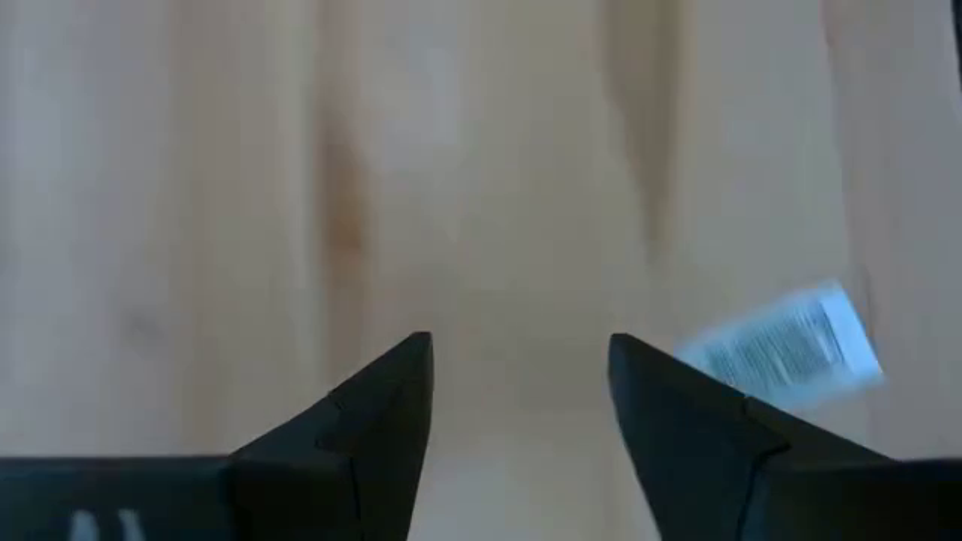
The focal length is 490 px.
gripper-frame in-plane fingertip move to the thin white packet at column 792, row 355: 96 millimeters right; 27 millimeters down
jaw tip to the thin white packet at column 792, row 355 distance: 111 millimeters
